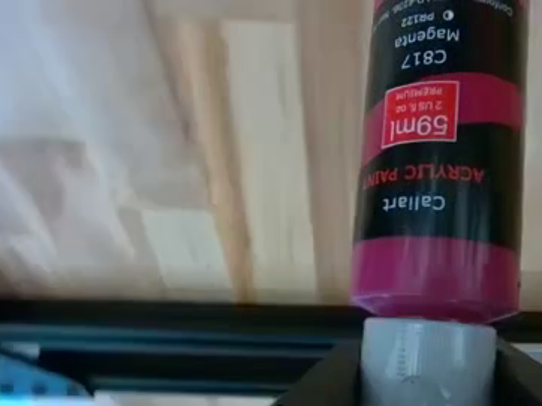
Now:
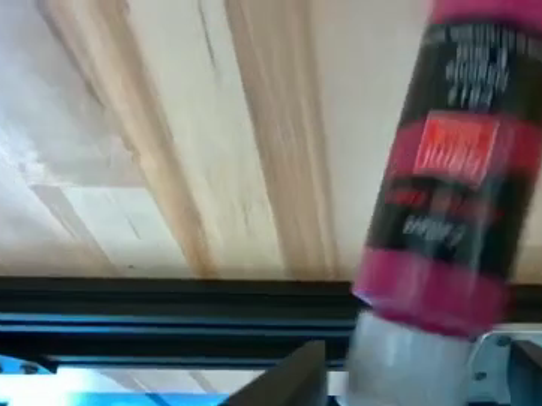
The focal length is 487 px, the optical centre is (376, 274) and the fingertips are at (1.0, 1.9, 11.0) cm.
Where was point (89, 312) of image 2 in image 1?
[137, 330]
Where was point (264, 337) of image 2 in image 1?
[289, 361]
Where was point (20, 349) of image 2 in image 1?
[68, 368]
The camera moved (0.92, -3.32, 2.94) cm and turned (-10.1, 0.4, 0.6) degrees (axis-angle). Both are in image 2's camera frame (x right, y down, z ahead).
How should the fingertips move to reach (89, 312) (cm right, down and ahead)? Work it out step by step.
Match in image 1: (137, 330)
Lens distortion: small
Without the rotation = (137, 330) rotated by (10.1, -0.4, -0.6) degrees = (134, 246)
Parallax in y = 246 − 312 = -66 px
Pixels from centre = 246 − 274 = -28 px
Depth = (focal length × move down − pixels from centre × move ahead) ÷ parallax = (487 × (-3.32) − (-28) × 2.94) ÷ (-66) = (-1616.84 − (-82.32)) ÷ (-66) = -1534.52 ÷ (-66) = 23.3 cm
Right of the camera ≈ -13.9 cm
Down from the camera ≈ 1.8 cm
From the fingertips = (right, down, depth) − fingertips = (-13.9, 1.8, 23.3) − (1.0, 1.9, 11.0) = (-14.9, -0.1, 12.3) cm
Between the fingers? no
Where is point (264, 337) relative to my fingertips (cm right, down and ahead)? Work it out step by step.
Match in image 1: (289, 361)
Lens distortion: small
Without the rotation = (289, 361) rotated by (10.1, -0.4, -0.6) degrees = (287, 275)
Parallax in y = 275 − 337 = -62 px
Pixels from centre = 275 − 274 = 1 px
Depth = (focal length × move down − pixels from centre × move ahead) ÷ parallax = (487 × (-3.32) − 1 × 2.94) ÷ (-62) = (-1616.84 − 2.94) ÷ (-62) = -1619.78 ÷ (-62) = 26.1 cm
Right of the camera = (x − centre x) × depth ÷ focal length = (264 − 376) × 26.1 ÷ 487 = -6.0 cm
Down from the camera = (y − centre y) × depth ÷ focal length = (337 − 274) × 26.1 ÷ 487 = 3.4 cm
From the fingertips = (right, down, depth) − fingertips = (-6.0, 3.4, 26.1) − (1.0, 1.9, 11.0) = (-7.0, 1.5, 15.1) cm
Between the fingers? no
